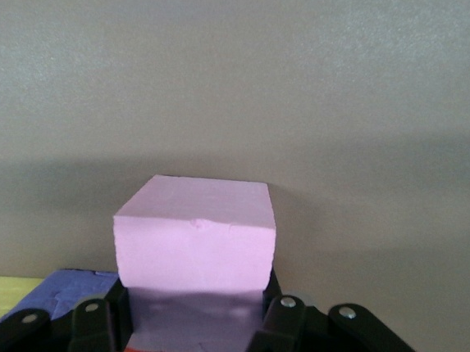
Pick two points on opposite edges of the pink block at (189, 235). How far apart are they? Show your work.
Physical size ≈ 5.8 cm
Edges: (114, 230), (274, 241)
Size in the image = √((274 − 114)² + (241 − 230)²) = 160 px
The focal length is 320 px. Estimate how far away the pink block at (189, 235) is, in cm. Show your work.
Distance from the camera = focal length × physical size ÷ size in the image = 320 × 5.8 ÷ 160 = 11.6 cm
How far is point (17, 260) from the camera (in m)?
0.198
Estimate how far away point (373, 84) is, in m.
0.165
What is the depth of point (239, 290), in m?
0.119
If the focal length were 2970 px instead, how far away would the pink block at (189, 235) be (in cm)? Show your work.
Distance from the camera = focal length × physical size ÷ size in the image = 2970 × 5.8 ÷ 160 = 107.7 cm
